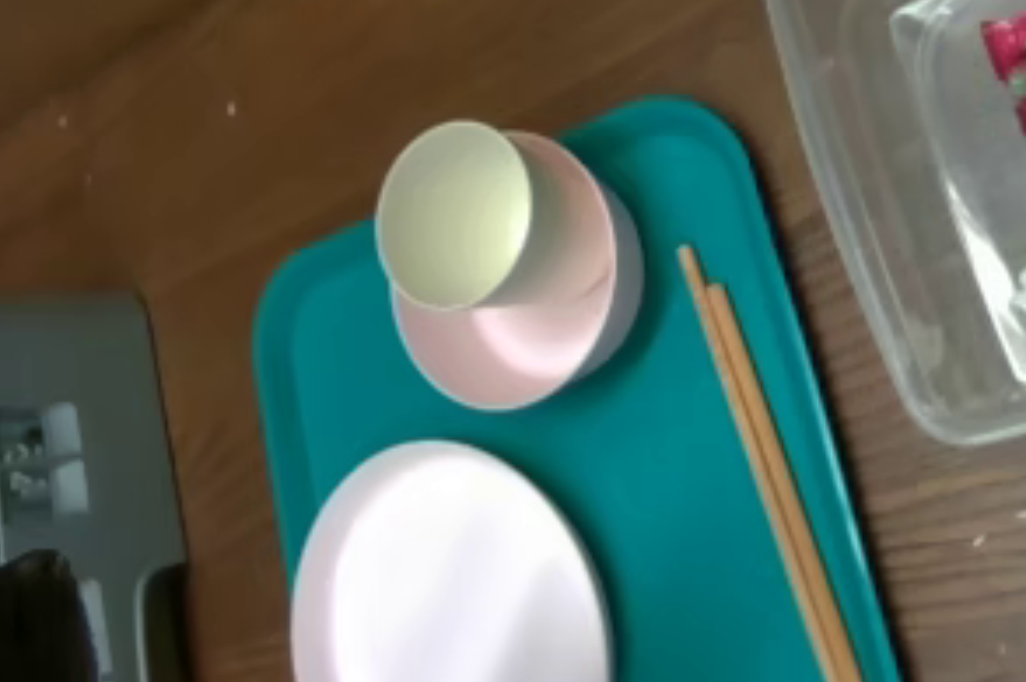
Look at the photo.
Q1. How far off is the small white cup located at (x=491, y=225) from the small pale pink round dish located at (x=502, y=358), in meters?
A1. ~0.071 m

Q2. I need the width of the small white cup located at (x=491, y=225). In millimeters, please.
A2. ~91 mm

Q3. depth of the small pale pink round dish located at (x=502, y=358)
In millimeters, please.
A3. ~490 mm

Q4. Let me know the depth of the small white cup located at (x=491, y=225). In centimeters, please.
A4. ~45.0 cm

